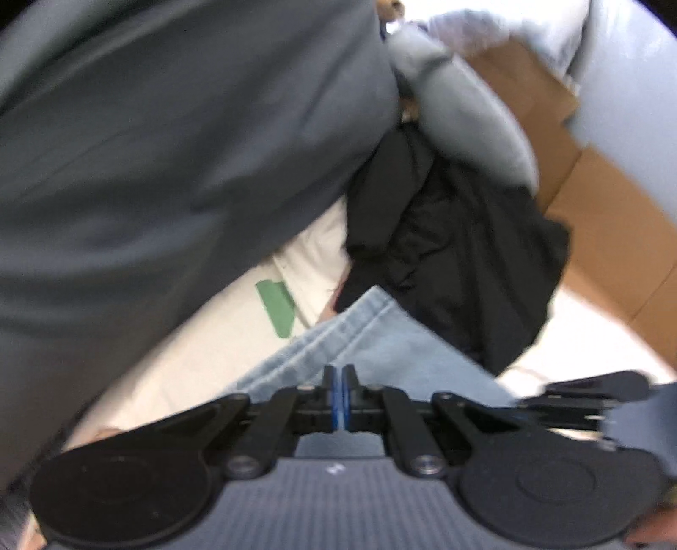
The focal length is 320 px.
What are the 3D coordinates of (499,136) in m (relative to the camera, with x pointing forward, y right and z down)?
(0.266, 0.165, -0.159)

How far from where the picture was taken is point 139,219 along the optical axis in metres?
0.16

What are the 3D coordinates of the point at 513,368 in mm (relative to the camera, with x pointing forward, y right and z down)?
(280, 178, 81)

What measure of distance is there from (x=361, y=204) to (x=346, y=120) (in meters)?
0.07

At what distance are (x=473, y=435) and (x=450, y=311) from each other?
0.690ft

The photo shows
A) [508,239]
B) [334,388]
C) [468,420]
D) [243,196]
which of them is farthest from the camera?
[508,239]

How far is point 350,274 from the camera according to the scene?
0.810 ft

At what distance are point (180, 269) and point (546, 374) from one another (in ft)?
1.21

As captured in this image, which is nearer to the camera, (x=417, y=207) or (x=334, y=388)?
(x=334, y=388)

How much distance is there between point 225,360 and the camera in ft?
0.72

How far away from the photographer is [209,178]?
18.4 centimetres

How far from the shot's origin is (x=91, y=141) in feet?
0.35

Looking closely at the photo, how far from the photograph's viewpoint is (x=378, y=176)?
0.26 metres

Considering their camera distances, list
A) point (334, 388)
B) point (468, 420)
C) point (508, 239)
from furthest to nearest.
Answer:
1. point (508, 239)
2. point (334, 388)
3. point (468, 420)

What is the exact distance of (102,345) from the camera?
0.535ft

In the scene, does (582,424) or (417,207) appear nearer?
(582,424)

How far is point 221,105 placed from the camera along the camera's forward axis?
0.515ft

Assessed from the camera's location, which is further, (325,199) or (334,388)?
(325,199)

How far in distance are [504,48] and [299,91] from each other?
1.374ft

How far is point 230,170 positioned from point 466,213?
22.4 cm

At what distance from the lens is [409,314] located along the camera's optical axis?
25.3cm

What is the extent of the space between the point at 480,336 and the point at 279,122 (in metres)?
0.24

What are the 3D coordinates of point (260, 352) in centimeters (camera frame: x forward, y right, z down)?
(22.3, -6.0, 4.7)
